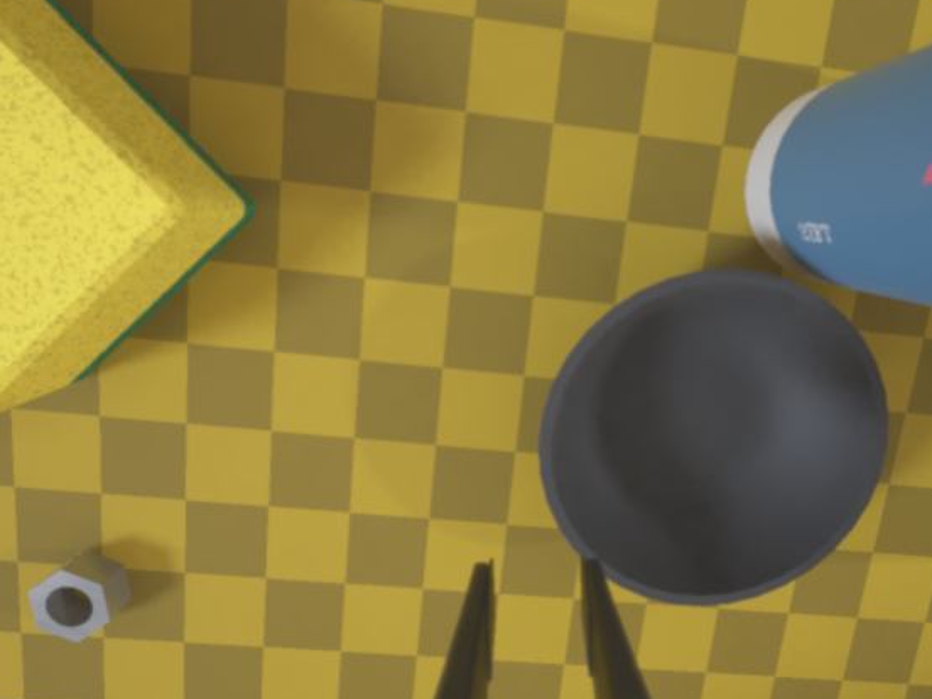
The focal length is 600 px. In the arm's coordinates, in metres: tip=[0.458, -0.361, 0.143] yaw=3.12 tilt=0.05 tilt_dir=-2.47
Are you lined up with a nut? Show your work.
Nut: at (73, 610)
Where the gripper would land: (523, 440)
Gap right in the image ~ -0.129 m
Gap up in the image ~ -0.043 m
Image right, in the arm's axes = (cos(yaw), sin(yaw)) = (cos(3.12), sin(3.12)) = (-1.000, 0.022)
Image up, in the arm's axes = (-sin(yaw), cos(yaw)) = (-0.022, -1.000)
Move = gap right * image right + gap up * image up = -0.129 * (-1.000, 0.022) + (-0.043) * (-0.022, -1.000) = (0.130, 0.040) m
Target = tip + move = (0.458, -0.361) + (0.130, 0.040) = (0.588, -0.321) m
Length of the move = sqrt(0.130**2 + 0.040**2) = 0.136 m
Lined up (within 0.02 m)? 0.136 >= 0.02, so no
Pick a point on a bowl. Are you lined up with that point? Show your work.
Bowl: at (713, 436)
Where the gripper would land: (523, 440)
Gap right in the image ~ 0.054 m
Gap up in the image ~ 0.000 m
Image right, in the arm's axes = (cos(yaw), sin(yaw)) = (cos(3.12), sin(3.12)) = (-1.000, 0.022)
Image up, in the arm's axes = (-sin(yaw), cos(yaw)) = (-0.022, -1.000)
Move = gap right * image right + gap up * image up = 0.054 * (-1.000, 0.022) + 0.000 * (-0.022, -1.000) = (-0.054, 0.001) m
Target = tip + move = (0.458, -0.361) + (-0.054, 0.001) = (0.404, -0.360) m
Length of the move = sqrt((-0.054)**2 + 0.001**2) = 0.054 m
Lined up (within 0.02 m)? 0.054 >= 0.02, so no
